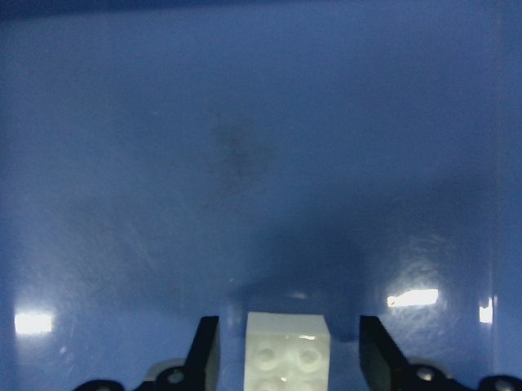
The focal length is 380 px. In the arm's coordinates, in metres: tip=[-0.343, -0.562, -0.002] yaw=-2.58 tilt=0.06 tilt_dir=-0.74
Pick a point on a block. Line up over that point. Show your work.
Block: at (287, 352)
Going straight down, the gripper lands at: (292, 332)
Offset right in the picture ≈ -0.003 m
Offset up in the picture ≈ -0.001 m
Picture right, in the arm's axes = (cos(yaw), sin(yaw)) = (cos(-2.58), sin(-2.58)) = (-0.846, -0.533)
Picture up, in the arm's axes = (-sin(yaw), cos(yaw)) = (0.533, -0.846)
Move = offset right * picture right + offset up * picture up = -0.003 * (-0.846, -0.533) + (-0.001) * (0.533, -0.846) = (0.002, 0.002) m
Target = tip + move = (-0.343, -0.562) + (0.002, 0.002) = (-0.341, -0.560) m
Length of the move = sqrt(0.002^2 + 0.002^2) = 0.003 m
Lined up before the move (within 0.02 m)? 0.003 < 0.02, so yes
